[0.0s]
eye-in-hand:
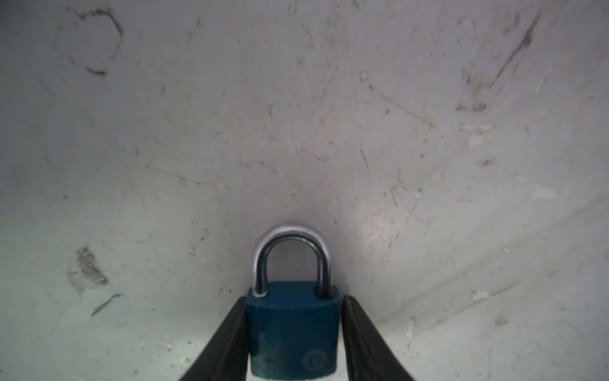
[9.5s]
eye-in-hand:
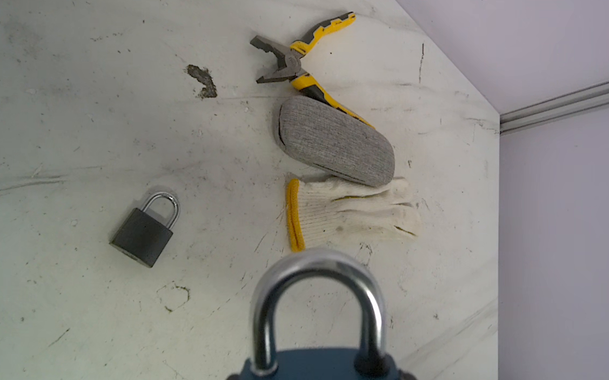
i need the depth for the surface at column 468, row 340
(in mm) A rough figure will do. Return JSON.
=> {"answer_mm": 539}
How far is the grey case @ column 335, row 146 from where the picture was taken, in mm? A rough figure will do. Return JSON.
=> {"answer_mm": 362}
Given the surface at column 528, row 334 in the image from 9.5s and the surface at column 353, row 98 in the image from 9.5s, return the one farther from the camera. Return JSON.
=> {"answer": "surface at column 528, row 334 in the image from 9.5s"}
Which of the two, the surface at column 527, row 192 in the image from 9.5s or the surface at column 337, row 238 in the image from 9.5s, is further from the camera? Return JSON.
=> {"answer": "surface at column 527, row 192 in the image from 9.5s"}
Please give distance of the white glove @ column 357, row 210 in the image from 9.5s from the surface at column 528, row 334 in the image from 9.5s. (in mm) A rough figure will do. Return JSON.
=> {"answer_mm": 459}
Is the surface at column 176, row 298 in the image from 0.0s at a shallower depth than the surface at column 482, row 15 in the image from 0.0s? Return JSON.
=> {"answer": false}
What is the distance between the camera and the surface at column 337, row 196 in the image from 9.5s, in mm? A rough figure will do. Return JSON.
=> {"answer_mm": 390}
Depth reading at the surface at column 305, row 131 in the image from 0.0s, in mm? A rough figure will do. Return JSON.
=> {"answer_mm": 80}
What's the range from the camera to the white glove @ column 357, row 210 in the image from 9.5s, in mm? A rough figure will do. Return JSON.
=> {"answer_mm": 398}
